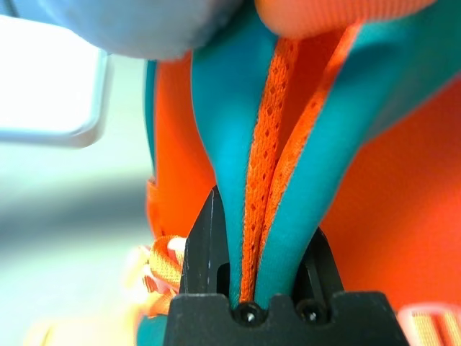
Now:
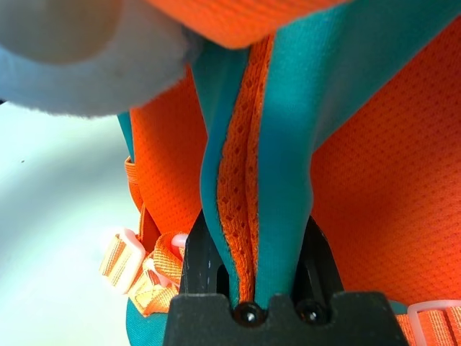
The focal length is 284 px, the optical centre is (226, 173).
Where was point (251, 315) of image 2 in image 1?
on the gripper
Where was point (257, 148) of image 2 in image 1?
moved
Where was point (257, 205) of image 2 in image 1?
moved
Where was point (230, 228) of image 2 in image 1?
moved
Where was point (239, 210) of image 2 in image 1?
moved
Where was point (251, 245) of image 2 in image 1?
moved
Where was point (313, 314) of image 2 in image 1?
on the gripper
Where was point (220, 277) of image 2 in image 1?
on the gripper
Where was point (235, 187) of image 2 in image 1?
moved
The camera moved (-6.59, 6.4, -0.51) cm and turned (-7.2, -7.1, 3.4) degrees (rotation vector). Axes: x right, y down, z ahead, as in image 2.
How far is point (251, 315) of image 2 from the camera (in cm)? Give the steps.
In image 1: it moves with the camera, so can't triangulate
Depth ≈ 6.4 cm
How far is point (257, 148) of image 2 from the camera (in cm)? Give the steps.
In image 1: it moved, so can't triangulate
Depth ≈ 6.2 cm
